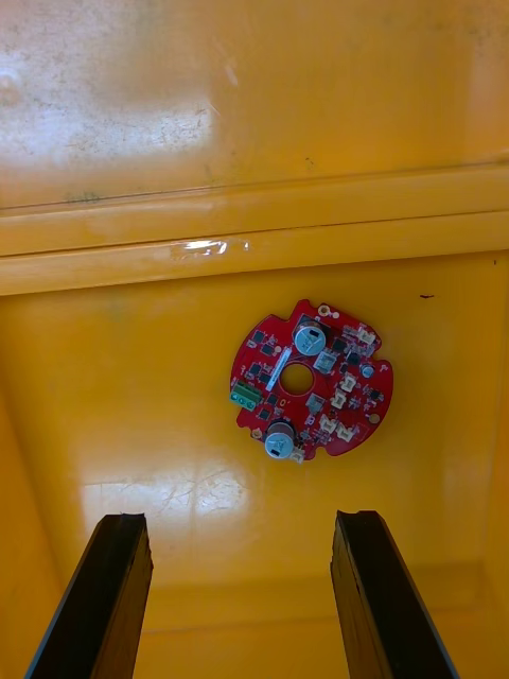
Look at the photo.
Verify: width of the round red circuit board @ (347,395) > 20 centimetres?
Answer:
No.
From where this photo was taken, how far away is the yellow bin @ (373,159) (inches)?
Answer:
8.4 inches, roughly.
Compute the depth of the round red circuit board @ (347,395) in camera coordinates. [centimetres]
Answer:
I'd say 23.6 centimetres.
